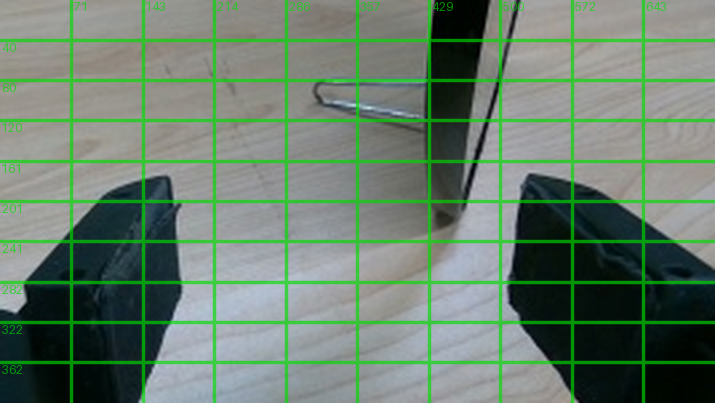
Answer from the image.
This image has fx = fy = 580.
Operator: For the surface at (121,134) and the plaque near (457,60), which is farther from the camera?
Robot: Farther: the surface at (121,134)
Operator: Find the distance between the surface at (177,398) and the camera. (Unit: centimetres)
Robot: About 18.4 cm.
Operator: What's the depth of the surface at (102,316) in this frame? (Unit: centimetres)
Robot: The surface at (102,316) sits about 7.2 cm away.
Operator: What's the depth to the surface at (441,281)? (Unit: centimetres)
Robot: I'd say 23.3 cm.
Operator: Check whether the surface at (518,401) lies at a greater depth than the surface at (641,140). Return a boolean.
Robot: False
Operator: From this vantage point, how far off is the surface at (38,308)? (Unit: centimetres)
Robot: Approximately 7.0 cm.
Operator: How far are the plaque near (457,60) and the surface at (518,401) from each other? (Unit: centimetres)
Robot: Best guess: 12.1 cm.
